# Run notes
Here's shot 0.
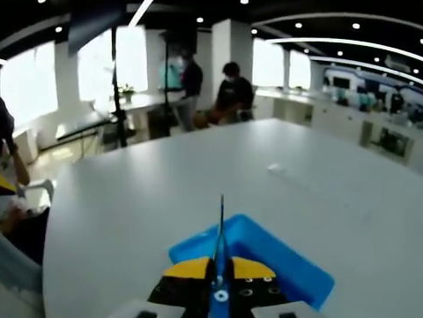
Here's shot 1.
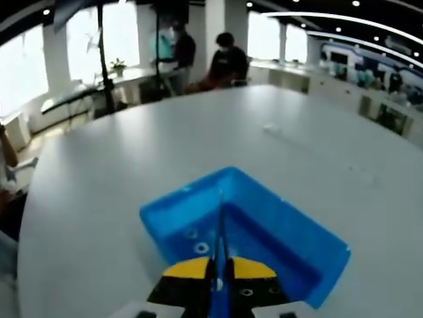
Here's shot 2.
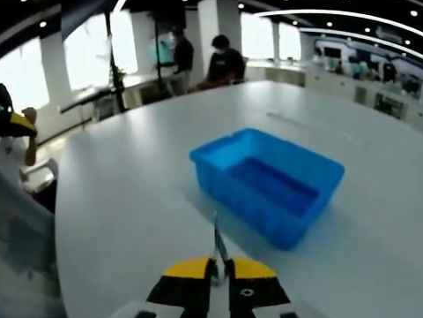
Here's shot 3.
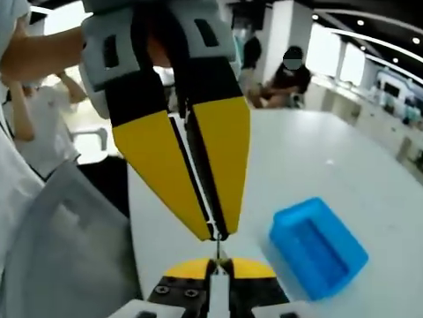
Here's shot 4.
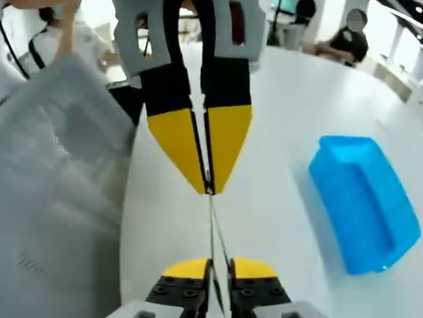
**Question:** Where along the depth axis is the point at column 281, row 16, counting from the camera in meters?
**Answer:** 1.64 m

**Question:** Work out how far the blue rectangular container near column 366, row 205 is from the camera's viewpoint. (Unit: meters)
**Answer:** 0.19 m

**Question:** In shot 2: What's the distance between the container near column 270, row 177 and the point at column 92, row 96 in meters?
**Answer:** 0.79 m

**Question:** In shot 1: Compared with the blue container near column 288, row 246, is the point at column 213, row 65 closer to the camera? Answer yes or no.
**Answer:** no

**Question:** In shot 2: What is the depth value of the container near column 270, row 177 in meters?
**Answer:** 0.27 m

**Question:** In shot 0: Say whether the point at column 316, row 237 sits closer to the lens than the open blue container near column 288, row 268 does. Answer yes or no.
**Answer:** no

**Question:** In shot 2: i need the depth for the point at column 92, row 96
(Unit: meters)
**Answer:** 0.67 m

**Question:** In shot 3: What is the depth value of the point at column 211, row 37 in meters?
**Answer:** 0.08 m

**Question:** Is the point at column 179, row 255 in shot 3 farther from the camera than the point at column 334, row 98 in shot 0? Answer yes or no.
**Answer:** no

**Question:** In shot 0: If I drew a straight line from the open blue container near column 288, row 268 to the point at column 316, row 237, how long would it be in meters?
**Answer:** 0.11 m

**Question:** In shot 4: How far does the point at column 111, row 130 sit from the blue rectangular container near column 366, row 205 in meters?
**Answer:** 0.38 m

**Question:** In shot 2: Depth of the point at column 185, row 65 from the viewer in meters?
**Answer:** 2.34 m

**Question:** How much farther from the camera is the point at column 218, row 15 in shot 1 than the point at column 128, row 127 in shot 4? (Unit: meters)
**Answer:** 2.70 m

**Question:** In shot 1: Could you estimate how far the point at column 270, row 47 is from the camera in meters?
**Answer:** 4.63 m

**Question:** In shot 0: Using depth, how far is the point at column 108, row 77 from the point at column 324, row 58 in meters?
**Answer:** 6.49 m

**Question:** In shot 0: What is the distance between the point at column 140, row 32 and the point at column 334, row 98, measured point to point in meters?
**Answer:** 5.16 m

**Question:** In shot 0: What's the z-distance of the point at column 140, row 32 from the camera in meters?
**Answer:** 3.40 m

